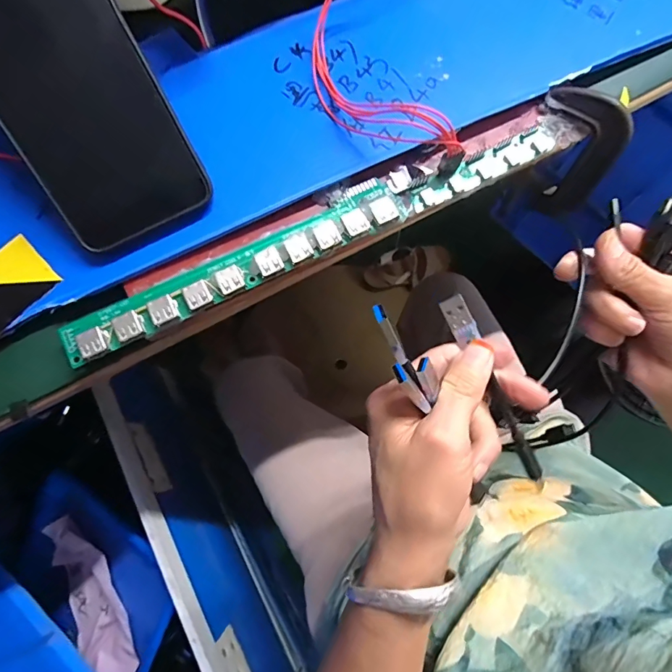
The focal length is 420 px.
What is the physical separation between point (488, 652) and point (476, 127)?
30.9 cm

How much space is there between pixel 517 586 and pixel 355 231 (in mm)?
238

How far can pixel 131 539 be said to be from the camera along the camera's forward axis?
18.69 inches

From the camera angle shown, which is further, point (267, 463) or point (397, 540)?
point (267, 463)

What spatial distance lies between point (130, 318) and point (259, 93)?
15.9 cm

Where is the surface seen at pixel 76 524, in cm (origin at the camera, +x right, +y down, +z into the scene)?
(-31.5, 22.9, 50.9)

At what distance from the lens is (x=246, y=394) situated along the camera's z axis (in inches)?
20.74

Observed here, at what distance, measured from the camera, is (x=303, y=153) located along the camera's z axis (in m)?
0.250

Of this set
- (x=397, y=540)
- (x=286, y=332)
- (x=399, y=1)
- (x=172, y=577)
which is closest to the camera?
(x=397, y=540)

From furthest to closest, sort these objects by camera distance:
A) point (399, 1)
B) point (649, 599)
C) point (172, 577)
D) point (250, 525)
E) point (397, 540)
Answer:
1. point (250, 525)
2. point (172, 577)
3. point (399, 1)
4. point (649, 599)
5. point (397, 540)

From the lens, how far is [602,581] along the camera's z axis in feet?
0.799

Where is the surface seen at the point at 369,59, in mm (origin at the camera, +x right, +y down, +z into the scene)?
(21, -174, 264)

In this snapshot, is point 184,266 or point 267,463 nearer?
point 184,266

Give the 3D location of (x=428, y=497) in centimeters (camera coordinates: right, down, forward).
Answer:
(4.0, 7.1, 18.3)

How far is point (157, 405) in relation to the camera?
672mm

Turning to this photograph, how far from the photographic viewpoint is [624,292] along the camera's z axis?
9.71 inches

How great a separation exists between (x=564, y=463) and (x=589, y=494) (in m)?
0.073

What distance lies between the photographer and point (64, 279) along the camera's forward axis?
23.3 cm

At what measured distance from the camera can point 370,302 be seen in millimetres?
971

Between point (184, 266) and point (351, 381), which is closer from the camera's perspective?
point (184, 266)

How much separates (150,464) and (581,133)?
52.0 cm

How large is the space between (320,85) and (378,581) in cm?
27.6

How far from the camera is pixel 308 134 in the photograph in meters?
0.252
